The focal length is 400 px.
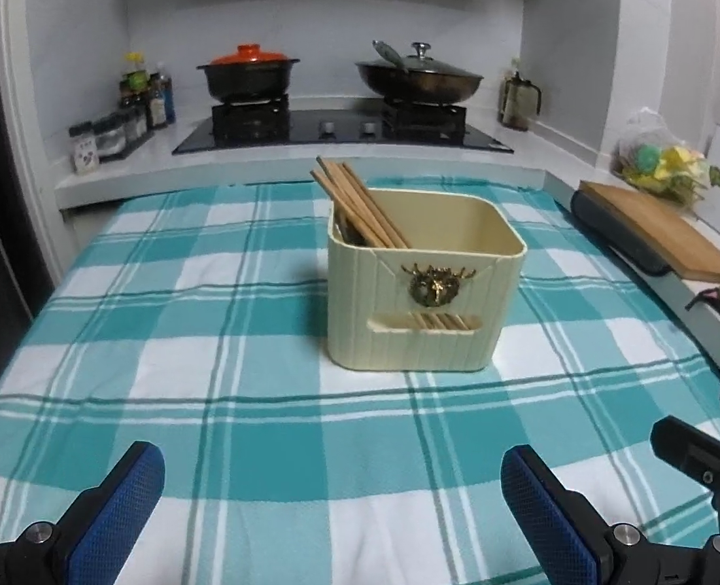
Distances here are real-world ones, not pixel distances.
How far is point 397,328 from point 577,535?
0.266 metres

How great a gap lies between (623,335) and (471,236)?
232mm

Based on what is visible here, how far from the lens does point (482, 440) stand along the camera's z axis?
299mm

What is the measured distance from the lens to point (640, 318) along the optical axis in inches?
17.92

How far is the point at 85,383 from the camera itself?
0.314 metres

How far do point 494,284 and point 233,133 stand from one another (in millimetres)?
753

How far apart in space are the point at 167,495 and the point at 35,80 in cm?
78.6

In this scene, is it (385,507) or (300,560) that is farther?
(385,507)

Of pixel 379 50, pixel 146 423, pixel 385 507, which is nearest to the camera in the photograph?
pixel 385 507

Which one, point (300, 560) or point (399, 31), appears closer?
point (300, 560)

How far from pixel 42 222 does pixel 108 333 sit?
1.503ft

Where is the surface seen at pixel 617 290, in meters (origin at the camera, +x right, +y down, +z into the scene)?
(0.381, -0.013, 0.509)

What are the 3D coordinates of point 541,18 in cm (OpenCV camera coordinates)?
(57.6, -86.3, 95.2)

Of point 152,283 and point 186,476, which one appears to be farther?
point 152,283

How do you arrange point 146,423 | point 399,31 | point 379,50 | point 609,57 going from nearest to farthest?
point 146,423, point 379,50, point 609,57, point 399,31

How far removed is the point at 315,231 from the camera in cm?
57.1

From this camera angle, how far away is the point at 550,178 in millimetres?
761

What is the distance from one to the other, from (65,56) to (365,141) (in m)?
0.705

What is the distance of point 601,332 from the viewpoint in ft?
1.373

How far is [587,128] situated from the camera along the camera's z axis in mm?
886

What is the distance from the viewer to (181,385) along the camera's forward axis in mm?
327

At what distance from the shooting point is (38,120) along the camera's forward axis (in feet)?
1.783

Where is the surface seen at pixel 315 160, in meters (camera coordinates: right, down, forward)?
(-0.078, -0.241, 0.708)
